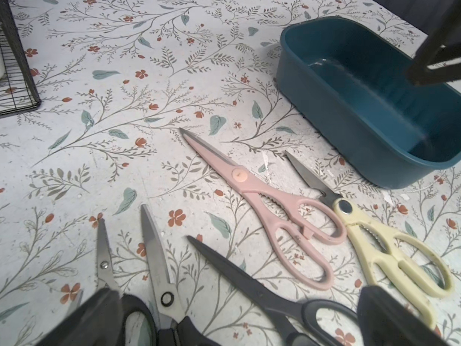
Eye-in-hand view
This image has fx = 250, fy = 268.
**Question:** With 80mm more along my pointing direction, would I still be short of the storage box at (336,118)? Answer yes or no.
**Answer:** yes

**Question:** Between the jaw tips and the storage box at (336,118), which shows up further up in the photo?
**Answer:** the storage box at (336,118)

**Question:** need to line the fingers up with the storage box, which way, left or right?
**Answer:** right

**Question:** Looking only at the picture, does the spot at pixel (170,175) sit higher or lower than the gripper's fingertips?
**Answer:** higher

